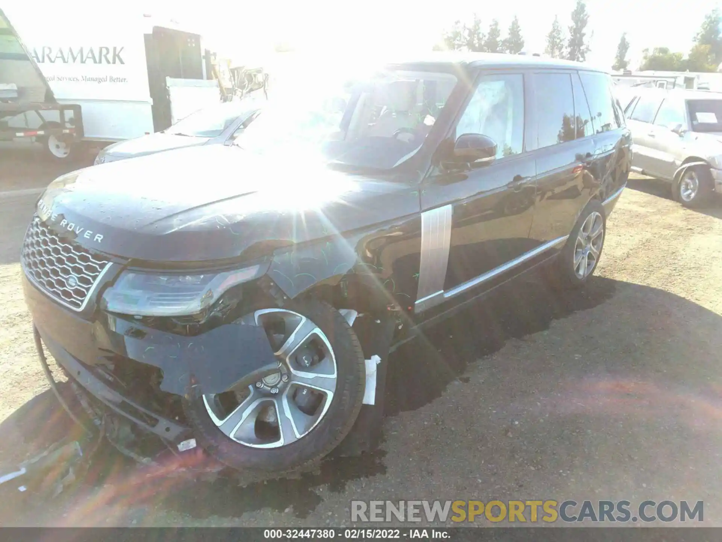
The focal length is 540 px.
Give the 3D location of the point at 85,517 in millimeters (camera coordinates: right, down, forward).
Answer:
(-1166, 1044, 2277)

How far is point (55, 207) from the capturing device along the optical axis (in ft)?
8.50

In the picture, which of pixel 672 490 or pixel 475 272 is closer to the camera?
pixel 672 490

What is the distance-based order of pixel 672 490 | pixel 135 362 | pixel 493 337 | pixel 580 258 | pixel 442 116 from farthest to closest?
1. pixel 580 258
2. pixel 493 337
3. pixel 442 116
4. pixel 672 490
5. pixel 135 362

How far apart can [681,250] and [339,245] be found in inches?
221

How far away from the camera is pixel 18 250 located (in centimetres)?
537

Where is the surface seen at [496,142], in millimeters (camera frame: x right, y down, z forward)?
(891, -842, 3531)

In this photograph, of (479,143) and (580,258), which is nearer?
(479,143)

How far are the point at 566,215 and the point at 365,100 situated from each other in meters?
2.07

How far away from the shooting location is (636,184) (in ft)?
36.5

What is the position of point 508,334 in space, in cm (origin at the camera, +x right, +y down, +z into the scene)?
(115, 50, 417)

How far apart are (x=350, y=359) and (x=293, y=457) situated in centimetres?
50

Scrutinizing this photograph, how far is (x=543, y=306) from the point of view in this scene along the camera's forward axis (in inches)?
187

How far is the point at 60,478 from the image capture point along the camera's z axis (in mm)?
2414

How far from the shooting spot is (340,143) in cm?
327

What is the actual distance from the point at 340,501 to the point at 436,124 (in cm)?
210

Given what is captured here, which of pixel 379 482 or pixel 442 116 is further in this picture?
pixel 442 116

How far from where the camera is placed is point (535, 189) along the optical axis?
12.7 ft

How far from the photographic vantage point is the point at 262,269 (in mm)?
2260

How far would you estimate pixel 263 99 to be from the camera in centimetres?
740

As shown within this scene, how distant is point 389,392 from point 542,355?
4.19ft

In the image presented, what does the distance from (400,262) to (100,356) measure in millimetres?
1484

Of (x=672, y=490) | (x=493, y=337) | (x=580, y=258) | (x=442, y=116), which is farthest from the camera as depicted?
(x=580, y=258)
